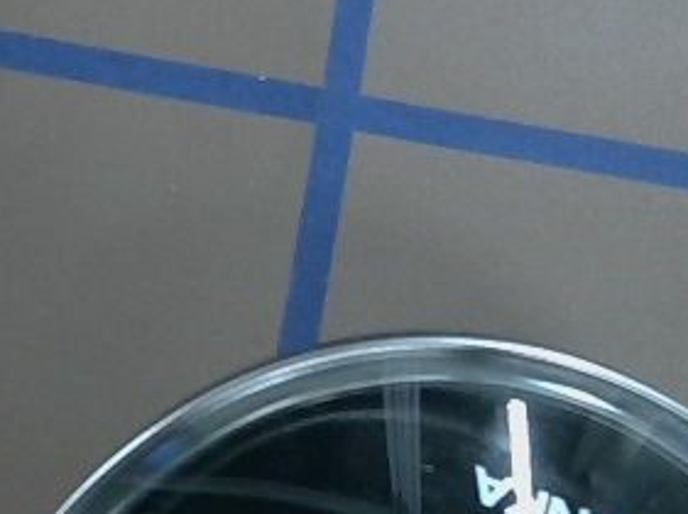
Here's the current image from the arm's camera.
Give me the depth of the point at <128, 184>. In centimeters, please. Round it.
30 cm

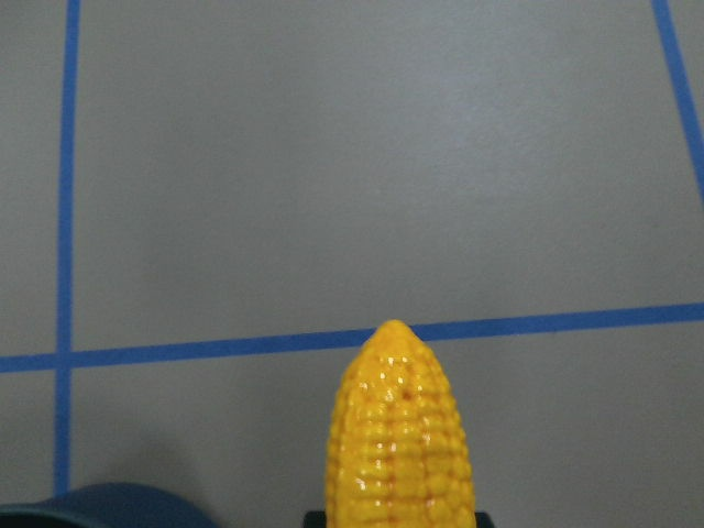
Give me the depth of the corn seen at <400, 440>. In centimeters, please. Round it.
13 cm

